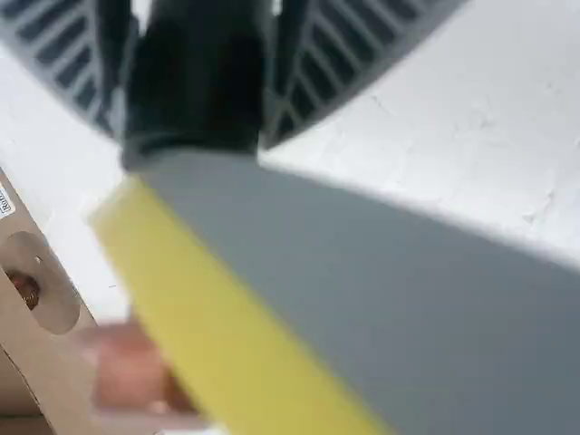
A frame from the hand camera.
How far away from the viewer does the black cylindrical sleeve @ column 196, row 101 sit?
0.07 m
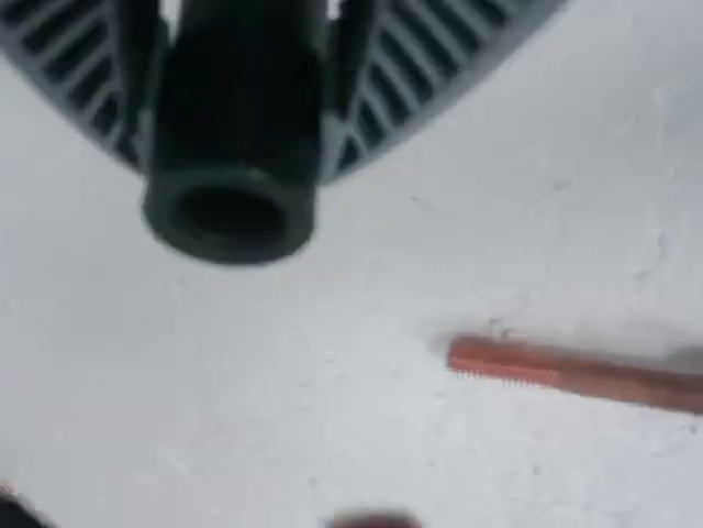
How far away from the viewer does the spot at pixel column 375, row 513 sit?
0.20 m
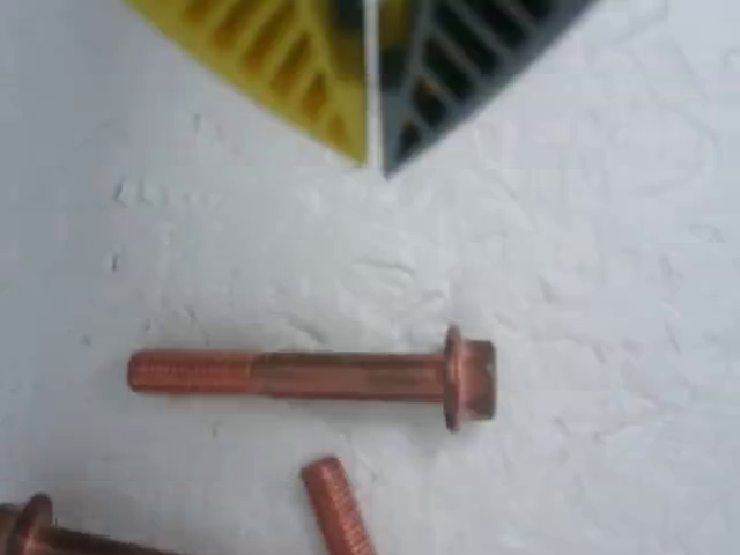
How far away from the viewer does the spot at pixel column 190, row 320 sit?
0.23 m
